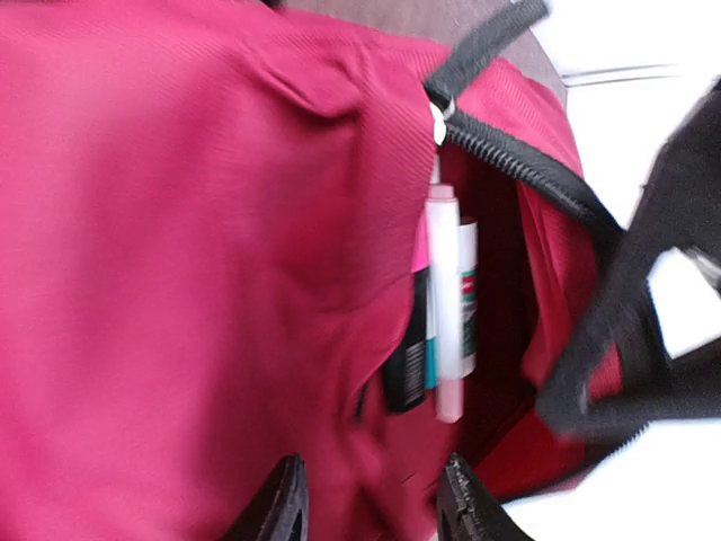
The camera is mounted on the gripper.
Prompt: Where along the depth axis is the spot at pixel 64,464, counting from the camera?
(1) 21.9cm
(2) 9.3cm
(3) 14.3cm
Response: 2

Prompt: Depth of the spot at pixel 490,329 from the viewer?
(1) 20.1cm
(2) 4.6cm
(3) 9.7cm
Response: 1

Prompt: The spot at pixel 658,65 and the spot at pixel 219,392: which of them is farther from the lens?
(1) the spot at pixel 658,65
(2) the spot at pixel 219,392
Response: 1

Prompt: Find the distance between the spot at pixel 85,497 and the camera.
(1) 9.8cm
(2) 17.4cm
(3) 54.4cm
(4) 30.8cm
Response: 1

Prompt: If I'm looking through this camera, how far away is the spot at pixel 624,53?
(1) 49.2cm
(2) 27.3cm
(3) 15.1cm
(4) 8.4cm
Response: 1

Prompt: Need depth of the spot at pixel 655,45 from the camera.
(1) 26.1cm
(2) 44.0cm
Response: 2

